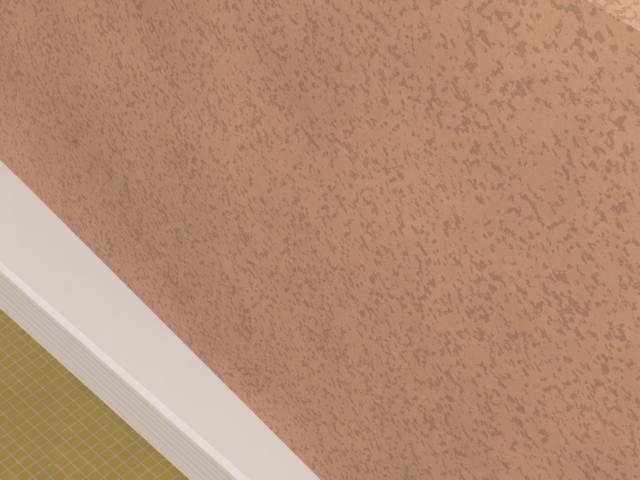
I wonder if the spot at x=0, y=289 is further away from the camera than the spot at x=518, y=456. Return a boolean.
true

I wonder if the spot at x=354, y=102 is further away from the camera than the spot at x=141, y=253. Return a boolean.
false

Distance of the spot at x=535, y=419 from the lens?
314 millimeters

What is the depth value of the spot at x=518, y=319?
301 millimeters

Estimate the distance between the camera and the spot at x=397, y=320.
345 millimeters

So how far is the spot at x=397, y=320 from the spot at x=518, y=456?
45 millimeters

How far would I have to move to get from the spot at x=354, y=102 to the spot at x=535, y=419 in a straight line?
84 millimeters

